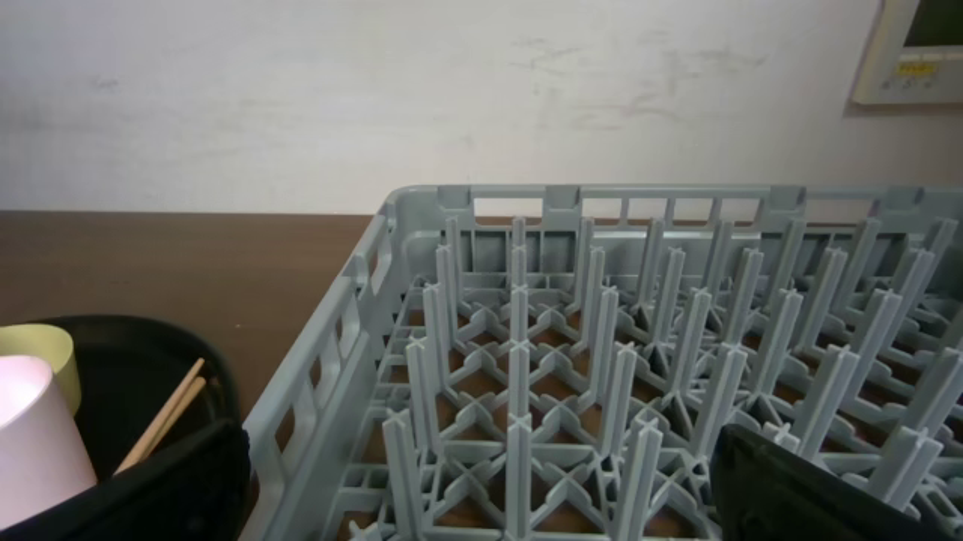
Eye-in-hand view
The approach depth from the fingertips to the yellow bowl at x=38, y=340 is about 21.1 cm.
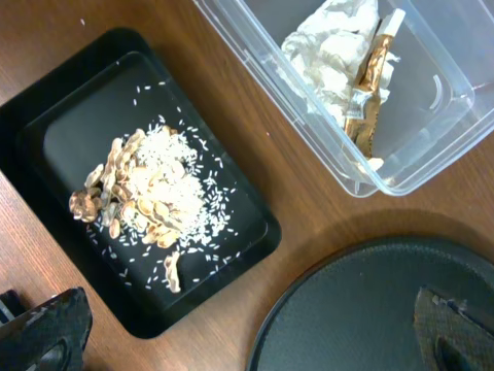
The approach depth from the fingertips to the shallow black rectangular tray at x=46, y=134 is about 27.4 cm.
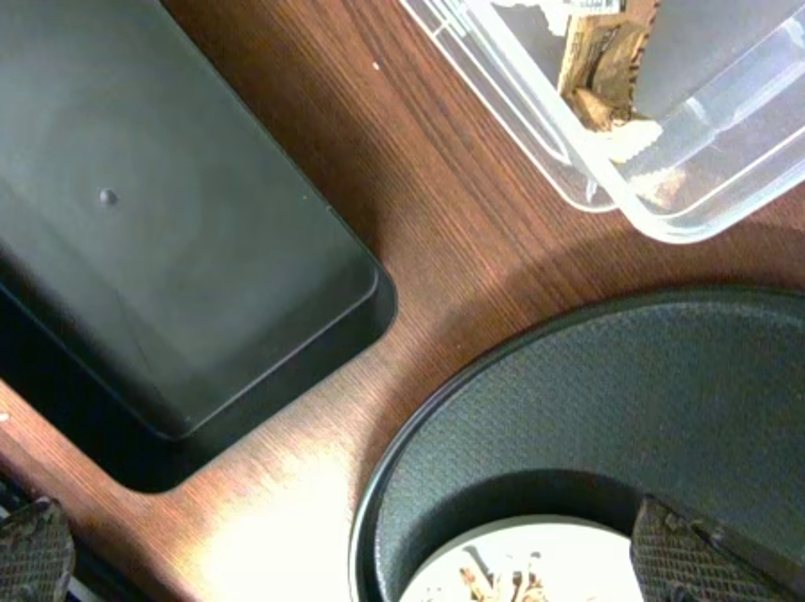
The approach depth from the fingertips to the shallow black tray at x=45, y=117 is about 22.9 cm.
